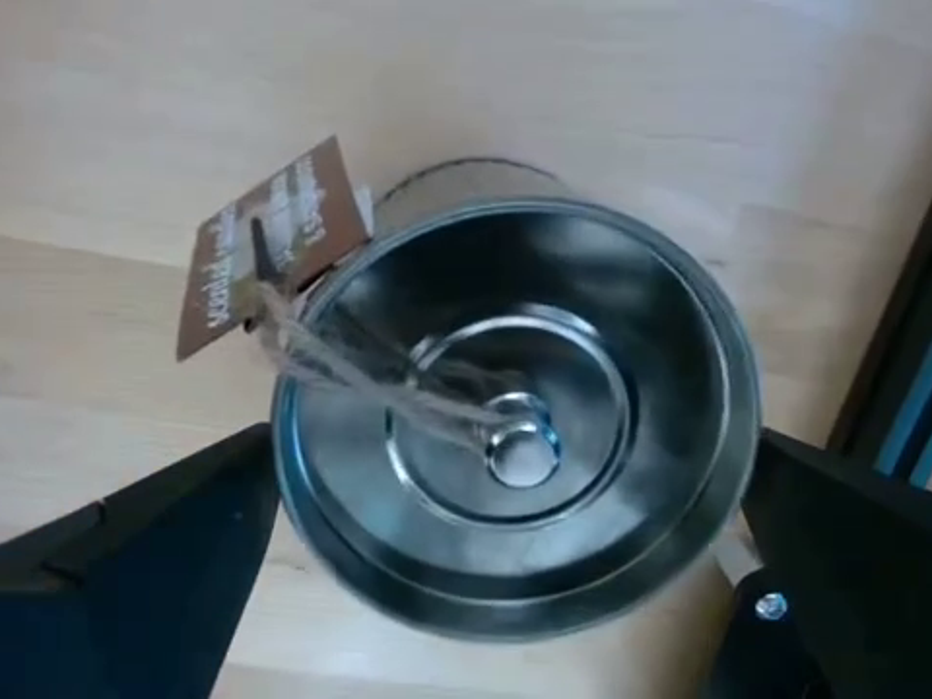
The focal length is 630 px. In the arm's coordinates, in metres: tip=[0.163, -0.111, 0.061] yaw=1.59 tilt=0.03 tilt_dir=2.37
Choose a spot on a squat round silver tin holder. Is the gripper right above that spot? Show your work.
Squat round silver tin holder: at (517, 472)
Going straight down, the gripper lands at: (518, 452)
Offset right in the image ≈ -0.002 m
Offset up in the image ≈ 0.004 m
Image right, in the arm's axes = (cos(yaw), sin(yaw)) = (cos(1.59), sin(1.59)) = (-0.019, 1.000)
Image up, in the arm's axes = (-sin(yaw), cos(yaw)) = (-1.000, -0.019)
Move = offset right * image right + offset up * image up = -0.002 * (-0.019, 1.000) + 0.004 * (-1.000, -0.019) = (-0.004, -0.002) m
Target = tip + move = (0.163, -0.111) + (-0.004, -0.002) = (0.159, -0.113) m
Distance to move = sqrt((-0.004)^2 + (-0.002)^2) = 0.004 m
Lined up (within 0.02 m)? 0.004 < 0.02, so yes
